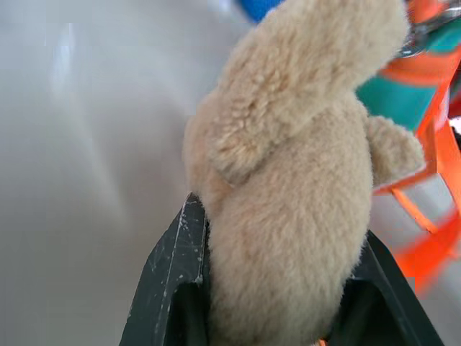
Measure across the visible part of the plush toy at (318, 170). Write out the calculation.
Real size ≈ 6.2 cm
Endpoints: (189, 185), (423, 158)
Size in the image = √((423 − 189)² + (185 − 158)²) = 236 px
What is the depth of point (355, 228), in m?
0.060
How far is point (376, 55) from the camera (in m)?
0.060
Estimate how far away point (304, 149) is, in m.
0.061
